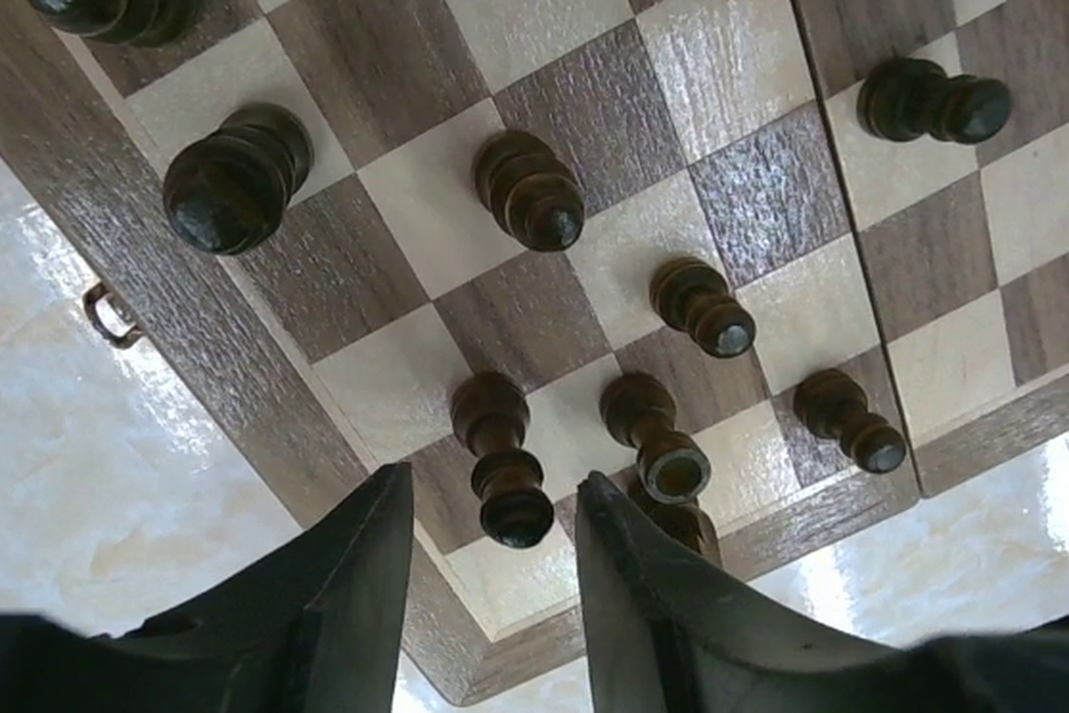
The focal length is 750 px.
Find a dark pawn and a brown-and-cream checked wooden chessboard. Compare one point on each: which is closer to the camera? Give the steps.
Dark pawn: at (230, 186), depth ≈ 9.5 cm
Brown-and-cream checked wooden chessboard: at (690, 81), depth ≈ 14.4 cm
Depths: 9.5 < 14.4
Answer: dark pawn
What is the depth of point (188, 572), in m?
0.21
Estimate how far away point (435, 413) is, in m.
0.17
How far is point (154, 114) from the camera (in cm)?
13.6
